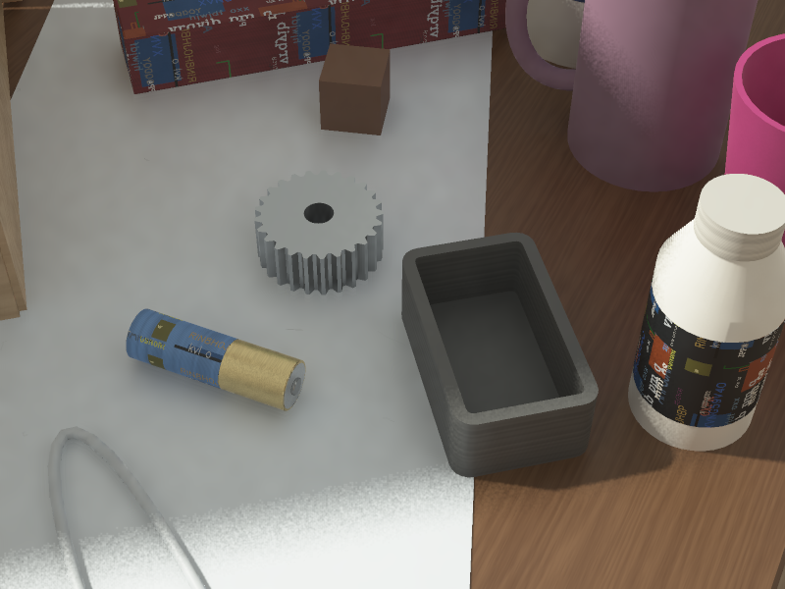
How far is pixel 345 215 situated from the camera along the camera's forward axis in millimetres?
560

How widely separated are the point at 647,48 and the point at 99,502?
289mm

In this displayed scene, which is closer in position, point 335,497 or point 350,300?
point 335,497

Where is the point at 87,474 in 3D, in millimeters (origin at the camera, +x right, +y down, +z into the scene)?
(-115, 68, 494)

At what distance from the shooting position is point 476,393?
51.8 centimetres

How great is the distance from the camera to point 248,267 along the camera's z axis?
1.867 feet

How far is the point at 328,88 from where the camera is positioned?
2.014ft

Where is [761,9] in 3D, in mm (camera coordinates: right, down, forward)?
(199, -154, 704)

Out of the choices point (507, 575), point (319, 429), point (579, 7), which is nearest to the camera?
point (507, 575)

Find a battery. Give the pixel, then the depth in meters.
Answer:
[216, 358], 0.509 meters

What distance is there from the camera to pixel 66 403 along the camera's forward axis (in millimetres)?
517

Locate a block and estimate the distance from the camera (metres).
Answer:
[354, 89], 0.612 metres

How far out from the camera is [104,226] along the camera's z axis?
0.59 m

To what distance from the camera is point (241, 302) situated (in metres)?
0.56

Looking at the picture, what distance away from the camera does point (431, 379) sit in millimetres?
506

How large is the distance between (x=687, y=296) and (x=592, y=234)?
5.34 inches

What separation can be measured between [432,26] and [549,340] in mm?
224

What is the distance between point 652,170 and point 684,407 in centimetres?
14.6

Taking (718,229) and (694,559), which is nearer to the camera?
(718,229)
